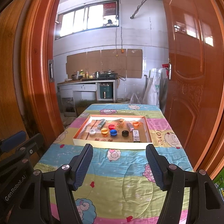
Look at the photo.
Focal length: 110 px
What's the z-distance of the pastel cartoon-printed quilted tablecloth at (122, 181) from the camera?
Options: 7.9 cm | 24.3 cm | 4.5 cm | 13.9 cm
24.3 cm
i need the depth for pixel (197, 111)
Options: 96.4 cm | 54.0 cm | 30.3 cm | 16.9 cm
54.0 cm
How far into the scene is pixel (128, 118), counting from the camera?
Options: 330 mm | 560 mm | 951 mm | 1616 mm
560 mm
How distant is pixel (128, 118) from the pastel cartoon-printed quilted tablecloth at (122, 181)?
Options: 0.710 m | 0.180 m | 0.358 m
0.358 m
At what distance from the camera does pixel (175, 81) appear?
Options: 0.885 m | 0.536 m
0.885 m
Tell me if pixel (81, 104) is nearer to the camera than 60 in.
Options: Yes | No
No
